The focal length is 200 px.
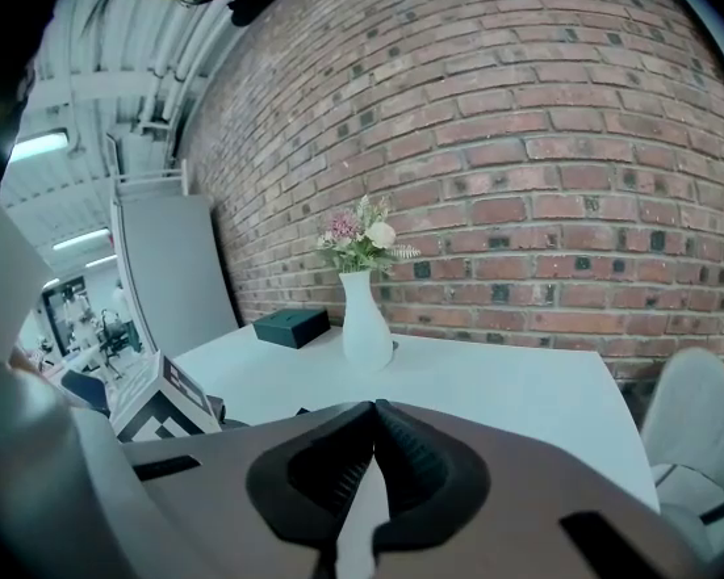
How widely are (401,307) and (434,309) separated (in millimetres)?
94

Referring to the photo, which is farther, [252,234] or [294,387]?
[252,234]

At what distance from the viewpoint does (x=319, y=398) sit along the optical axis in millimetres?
349

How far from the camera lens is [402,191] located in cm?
45.5

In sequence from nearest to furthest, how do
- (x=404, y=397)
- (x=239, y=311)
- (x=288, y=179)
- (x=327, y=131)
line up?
(x=404, y=397), (x=327, y=131), (x=288, y=179), (x=239, y=311)

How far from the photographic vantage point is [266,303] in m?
1.010

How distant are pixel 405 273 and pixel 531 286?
0.300m

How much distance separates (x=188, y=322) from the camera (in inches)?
37.11

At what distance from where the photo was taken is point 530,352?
1.096ft

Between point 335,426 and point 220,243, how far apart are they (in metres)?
1.524

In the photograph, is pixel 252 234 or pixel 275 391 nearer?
pixel 275 391

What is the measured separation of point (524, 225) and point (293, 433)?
18.88 inches

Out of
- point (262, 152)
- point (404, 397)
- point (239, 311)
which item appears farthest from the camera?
point (239, 311)

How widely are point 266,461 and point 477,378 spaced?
378 mm

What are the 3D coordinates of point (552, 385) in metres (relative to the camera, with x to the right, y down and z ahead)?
(0.325, 0.161, 0.234)

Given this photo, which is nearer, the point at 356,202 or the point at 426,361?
the point at 426,361

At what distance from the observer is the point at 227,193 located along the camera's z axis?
98.2cm

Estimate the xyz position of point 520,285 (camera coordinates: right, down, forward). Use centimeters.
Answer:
(34.1, -1.2, 35.6)

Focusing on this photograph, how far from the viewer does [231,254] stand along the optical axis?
112.1cm

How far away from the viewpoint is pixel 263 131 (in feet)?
2.254

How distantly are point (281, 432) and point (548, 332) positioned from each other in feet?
1.726

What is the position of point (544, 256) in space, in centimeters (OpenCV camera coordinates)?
(37.1, -7.3, 31.4)

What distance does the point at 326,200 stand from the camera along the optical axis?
1.947ft
